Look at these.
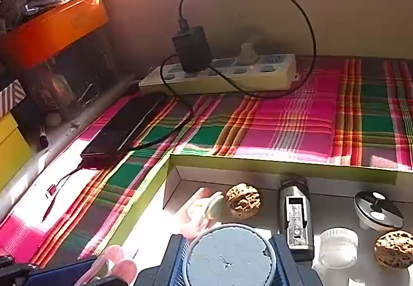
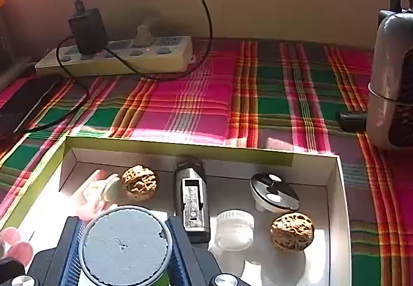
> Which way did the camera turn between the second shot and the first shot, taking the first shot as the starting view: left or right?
right
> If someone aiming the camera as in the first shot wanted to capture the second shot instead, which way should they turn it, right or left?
right
